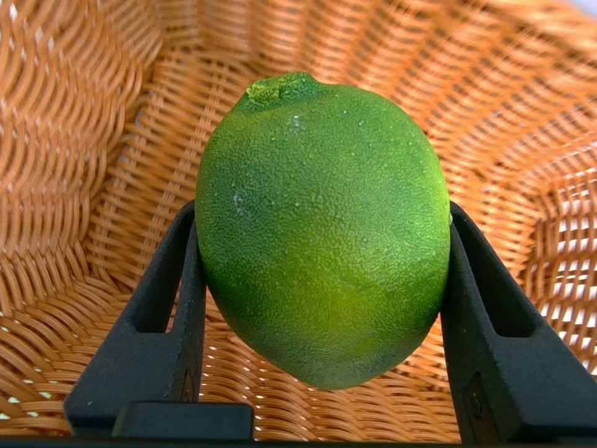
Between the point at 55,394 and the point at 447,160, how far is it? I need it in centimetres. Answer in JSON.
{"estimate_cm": 20.5}
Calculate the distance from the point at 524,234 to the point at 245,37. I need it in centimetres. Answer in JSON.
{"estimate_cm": 18.3}
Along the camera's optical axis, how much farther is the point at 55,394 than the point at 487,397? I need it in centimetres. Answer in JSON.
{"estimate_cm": 3.9}
